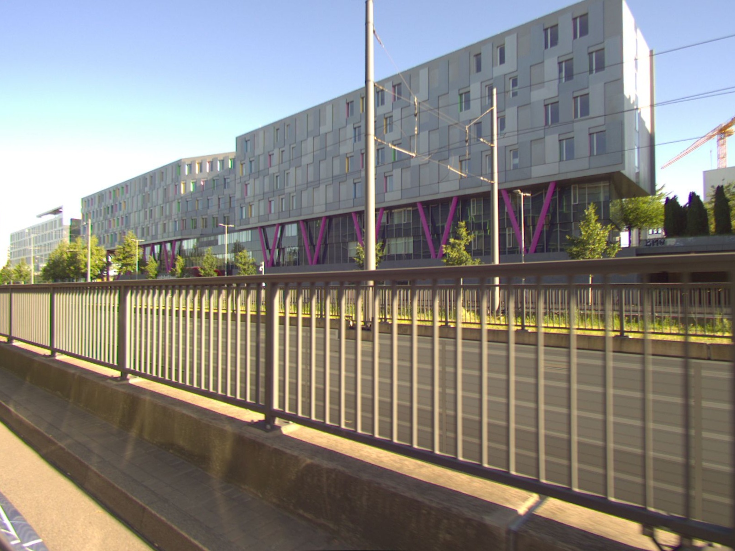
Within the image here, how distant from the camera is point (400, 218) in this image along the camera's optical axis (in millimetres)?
60553

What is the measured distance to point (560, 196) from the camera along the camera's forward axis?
46457 mm

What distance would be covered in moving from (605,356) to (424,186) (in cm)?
4739

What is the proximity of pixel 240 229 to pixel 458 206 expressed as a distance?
41931mm

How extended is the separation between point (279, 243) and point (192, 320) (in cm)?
5560

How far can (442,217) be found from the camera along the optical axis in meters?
54.8

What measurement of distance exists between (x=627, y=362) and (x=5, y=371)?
421 inches

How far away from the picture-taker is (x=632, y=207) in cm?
5947

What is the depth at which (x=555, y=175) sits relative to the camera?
4472 cm

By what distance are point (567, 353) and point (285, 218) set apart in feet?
214

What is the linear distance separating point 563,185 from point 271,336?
3958 centimetres

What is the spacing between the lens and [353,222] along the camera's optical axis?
6241 cm

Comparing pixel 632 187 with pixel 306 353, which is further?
pixel 632 187

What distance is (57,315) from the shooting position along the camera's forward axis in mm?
6094

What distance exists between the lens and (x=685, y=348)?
8.05 meters

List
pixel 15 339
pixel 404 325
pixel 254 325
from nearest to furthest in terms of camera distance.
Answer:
pixel 15 339
pixel 404 325
pixel 254 325

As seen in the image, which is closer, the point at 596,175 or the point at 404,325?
the point at 404,325

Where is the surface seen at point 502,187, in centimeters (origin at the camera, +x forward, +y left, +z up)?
(4814, -1407, 897)

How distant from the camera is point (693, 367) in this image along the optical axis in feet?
26.1

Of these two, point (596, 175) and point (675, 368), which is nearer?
point (675, 368)

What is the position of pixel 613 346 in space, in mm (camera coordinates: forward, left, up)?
(8791, -4659, -1306)

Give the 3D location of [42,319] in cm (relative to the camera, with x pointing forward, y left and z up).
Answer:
(658, 473, -63)

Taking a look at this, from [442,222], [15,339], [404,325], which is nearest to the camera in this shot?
[15,339]
